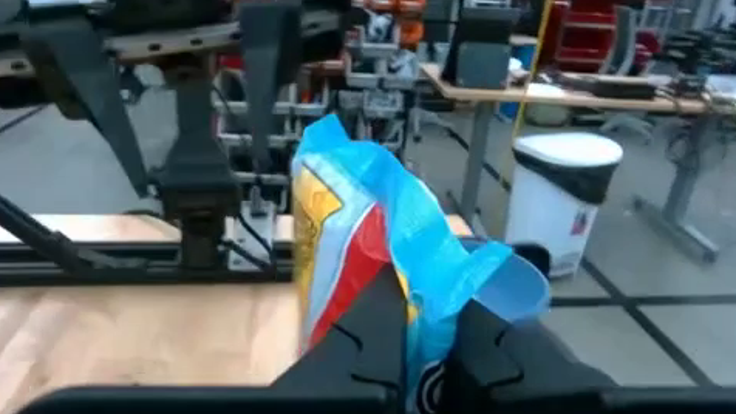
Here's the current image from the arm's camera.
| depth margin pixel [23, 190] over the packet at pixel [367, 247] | 2.44 m |
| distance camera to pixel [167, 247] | 0.64 m |
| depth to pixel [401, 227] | 0.11 m |
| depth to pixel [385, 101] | 2.19 m |
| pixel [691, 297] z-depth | 2.22 m |
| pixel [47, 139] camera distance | 3.26 m |
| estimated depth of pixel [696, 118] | 2.48 m |
